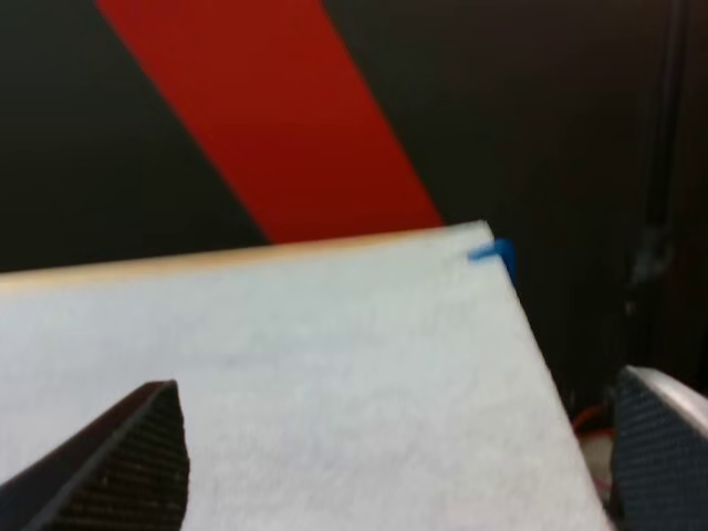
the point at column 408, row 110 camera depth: 101.1 cm
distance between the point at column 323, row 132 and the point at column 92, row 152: 34.6 cm
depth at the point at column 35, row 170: 101.9 cm
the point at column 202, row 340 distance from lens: 70.8 cm
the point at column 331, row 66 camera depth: 97.6 cm
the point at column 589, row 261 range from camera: 114.7 cm
